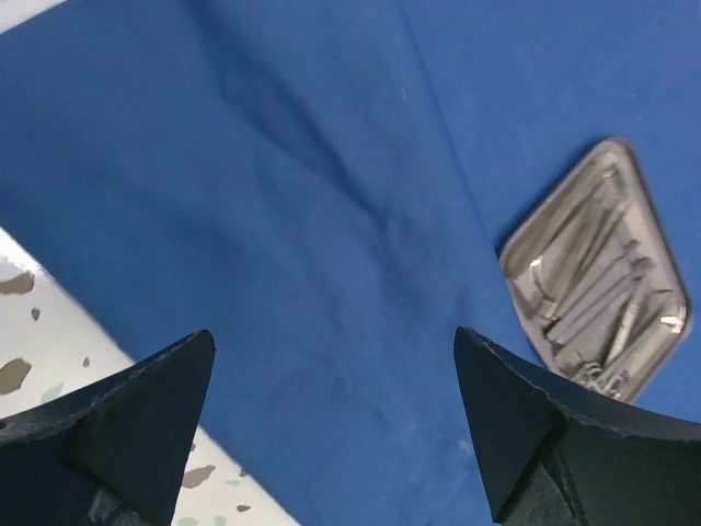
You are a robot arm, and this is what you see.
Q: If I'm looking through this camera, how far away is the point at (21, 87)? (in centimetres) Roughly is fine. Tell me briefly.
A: Seen from the camera, the point at (21, 87) lies at a depth of 19 cm.
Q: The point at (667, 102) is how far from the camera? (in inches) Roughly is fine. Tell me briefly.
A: The distance from the camera to the point at (667, 102) is 14 in.
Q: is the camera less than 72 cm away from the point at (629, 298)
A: yes
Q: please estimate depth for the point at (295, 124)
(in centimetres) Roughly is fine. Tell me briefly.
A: In camera coordinates, the point at (295, 124) has a depth of 24 cm.
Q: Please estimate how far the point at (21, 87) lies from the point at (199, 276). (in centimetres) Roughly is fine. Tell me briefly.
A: The point at (199, 276) lies at a distance from the point at (21, 87) of about 12 cm.
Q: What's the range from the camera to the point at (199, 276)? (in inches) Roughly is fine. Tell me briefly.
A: The point at (199, 276) is at a depth of 9 in.
